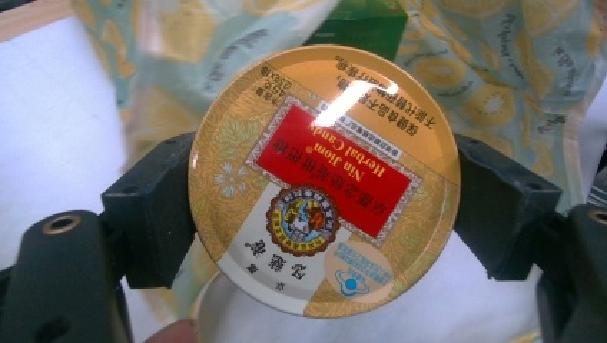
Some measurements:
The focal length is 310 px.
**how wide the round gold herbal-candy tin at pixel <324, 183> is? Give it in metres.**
I'd put it at 0.063 m.

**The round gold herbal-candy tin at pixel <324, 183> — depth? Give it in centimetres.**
Roughly 7.2 cm.

